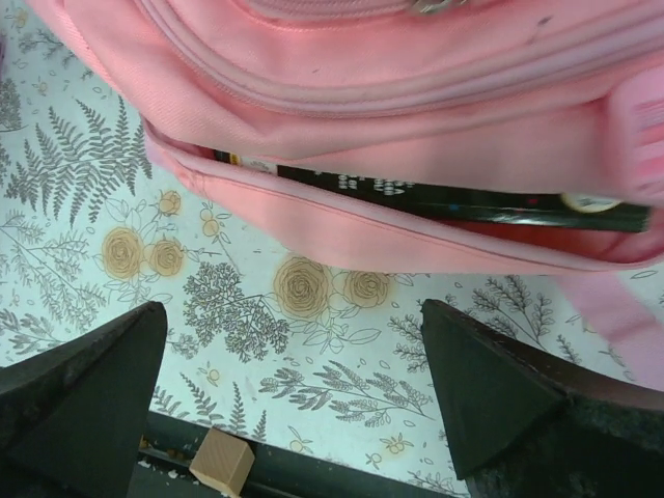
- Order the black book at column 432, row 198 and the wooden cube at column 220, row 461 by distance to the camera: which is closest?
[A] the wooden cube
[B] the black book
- [B]
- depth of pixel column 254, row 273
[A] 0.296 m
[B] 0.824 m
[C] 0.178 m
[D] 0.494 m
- [A]
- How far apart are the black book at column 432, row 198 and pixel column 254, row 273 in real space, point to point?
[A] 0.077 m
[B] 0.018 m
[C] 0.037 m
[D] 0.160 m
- [D]
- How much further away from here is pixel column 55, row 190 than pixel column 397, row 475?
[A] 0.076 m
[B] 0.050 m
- [A]
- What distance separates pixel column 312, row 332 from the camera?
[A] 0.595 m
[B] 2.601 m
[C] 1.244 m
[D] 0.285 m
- [D]
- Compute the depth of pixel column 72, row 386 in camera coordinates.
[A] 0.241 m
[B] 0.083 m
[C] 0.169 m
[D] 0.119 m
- [B]
